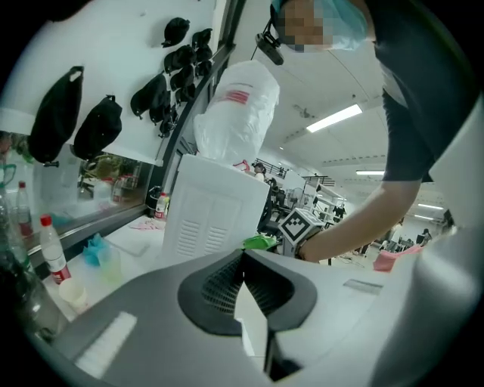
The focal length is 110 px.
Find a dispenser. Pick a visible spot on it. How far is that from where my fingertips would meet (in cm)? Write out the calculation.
Where the fingertips would meet: pixel (250, 244), depth: about 11.0 cm
Dispenser: pixel (212, 208), depth: about 30.7 cm
Forward = object depth - fingertip depth = 30.7 - 11.0 = 19.7 cm
Right of the fingertips: about -9.1 cm
Down from the fingertips: about -1.0 cm
Straight-line distance = sqrt(forward^2 + right^2 + down^2) = sqrt(19.7^2 + (-9.1)^2 + (-1.0)^2) = 21.7 cm
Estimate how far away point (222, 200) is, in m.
0.311
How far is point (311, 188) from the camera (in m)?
3.596
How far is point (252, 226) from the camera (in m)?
0.350
